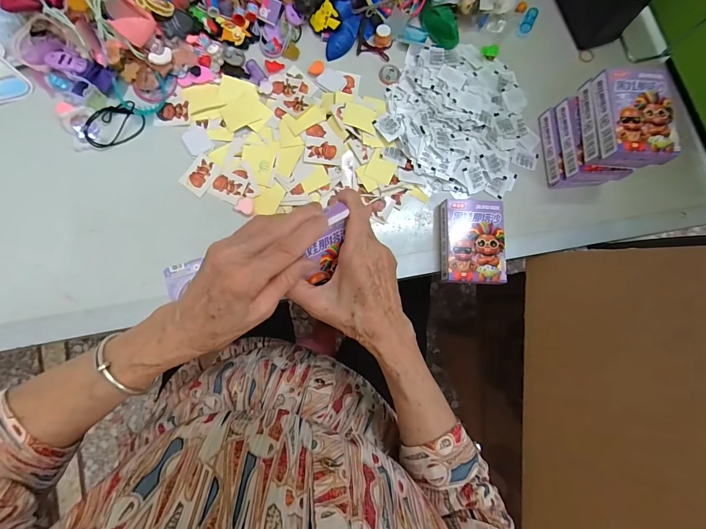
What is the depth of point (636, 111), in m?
0.327
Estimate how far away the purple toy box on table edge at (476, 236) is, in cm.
37.6
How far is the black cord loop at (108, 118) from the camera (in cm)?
35.3
